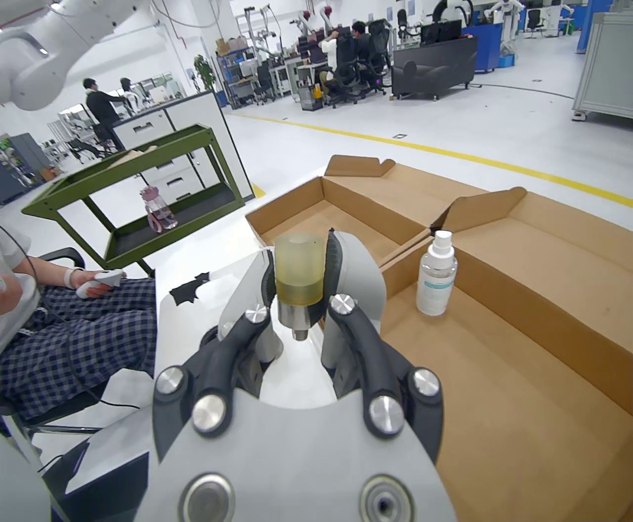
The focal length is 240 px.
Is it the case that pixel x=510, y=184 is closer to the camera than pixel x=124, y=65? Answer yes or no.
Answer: yes
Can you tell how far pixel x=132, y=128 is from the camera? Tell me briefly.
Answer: 1.68m from the camera.
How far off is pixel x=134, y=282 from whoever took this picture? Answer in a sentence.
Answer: Pixel x=134, y=282 sits about 0.68m away.
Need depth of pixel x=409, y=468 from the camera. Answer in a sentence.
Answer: It's about 0.05m away.
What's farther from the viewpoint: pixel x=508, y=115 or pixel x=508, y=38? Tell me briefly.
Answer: Pixel x=508, y=38.
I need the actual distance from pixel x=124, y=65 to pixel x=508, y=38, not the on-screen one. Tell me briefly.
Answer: Estimated: 7.94m.
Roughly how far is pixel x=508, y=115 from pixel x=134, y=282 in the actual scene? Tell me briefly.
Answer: roughly 3.35m
